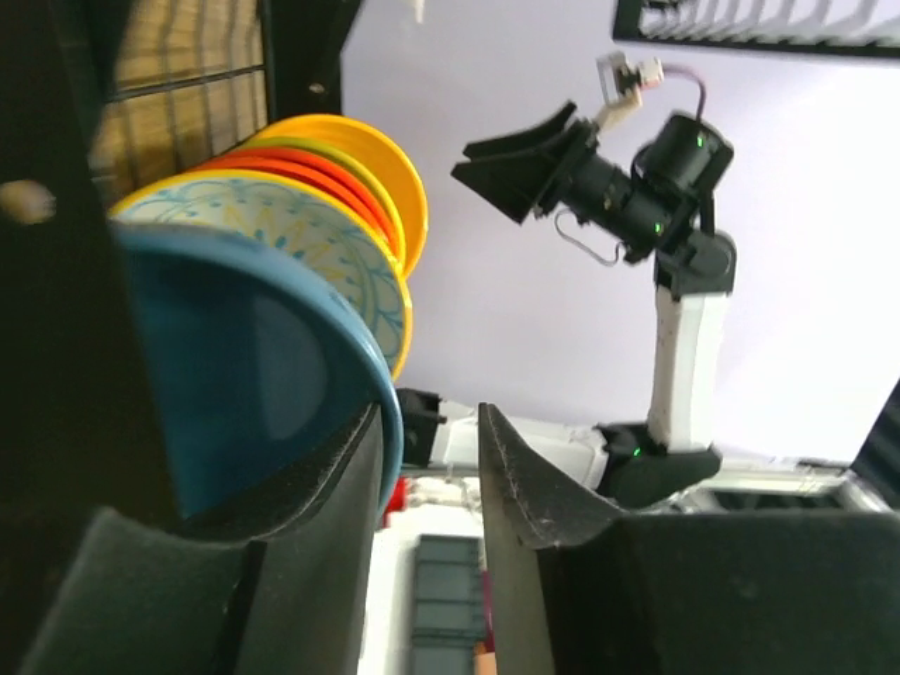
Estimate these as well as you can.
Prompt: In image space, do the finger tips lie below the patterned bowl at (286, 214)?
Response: Yes.

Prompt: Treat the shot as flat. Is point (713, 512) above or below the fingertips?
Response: Below.

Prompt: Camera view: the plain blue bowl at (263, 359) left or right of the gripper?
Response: Left.

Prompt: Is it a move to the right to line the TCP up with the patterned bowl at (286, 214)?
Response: No.

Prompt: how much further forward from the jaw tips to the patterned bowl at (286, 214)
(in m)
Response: 0.083 m.

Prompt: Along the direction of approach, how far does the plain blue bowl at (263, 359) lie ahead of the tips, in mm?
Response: 30 mm.

